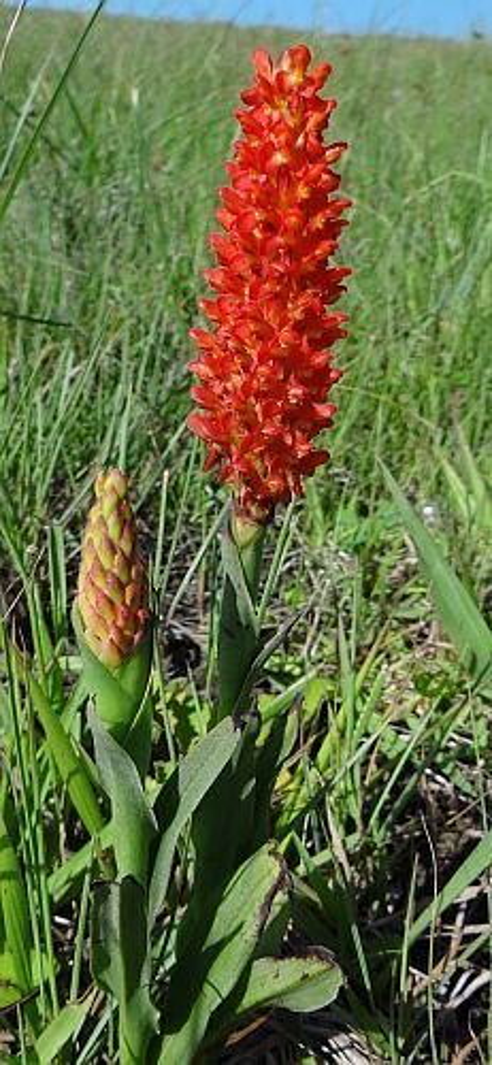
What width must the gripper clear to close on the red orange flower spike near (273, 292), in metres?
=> about 0.035 metres
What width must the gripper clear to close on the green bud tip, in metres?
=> about 0.017 metres
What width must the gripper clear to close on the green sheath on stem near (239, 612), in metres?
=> about 0.010 metres
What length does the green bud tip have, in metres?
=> about 0.052 metres
